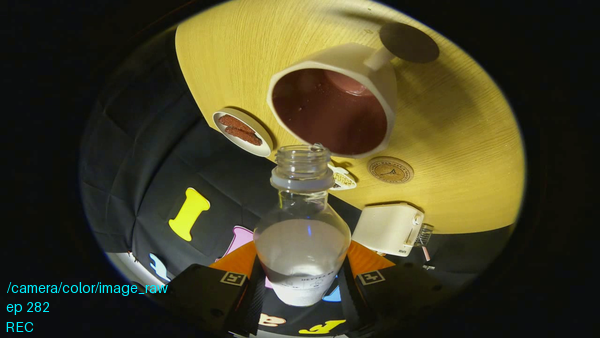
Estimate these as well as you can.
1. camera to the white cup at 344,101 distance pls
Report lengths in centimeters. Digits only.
15.4
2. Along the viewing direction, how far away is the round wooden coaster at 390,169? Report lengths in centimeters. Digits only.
28.9
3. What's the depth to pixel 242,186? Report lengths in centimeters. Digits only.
65.6
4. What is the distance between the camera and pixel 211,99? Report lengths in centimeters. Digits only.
30.6
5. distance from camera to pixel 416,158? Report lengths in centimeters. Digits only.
22.5
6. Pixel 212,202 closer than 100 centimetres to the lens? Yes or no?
yes
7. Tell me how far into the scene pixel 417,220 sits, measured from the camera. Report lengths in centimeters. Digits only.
32.2
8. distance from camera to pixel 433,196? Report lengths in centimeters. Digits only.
29.0
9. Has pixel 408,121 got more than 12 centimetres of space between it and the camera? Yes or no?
yes
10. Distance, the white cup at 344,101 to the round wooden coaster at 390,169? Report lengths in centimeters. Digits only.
20.9
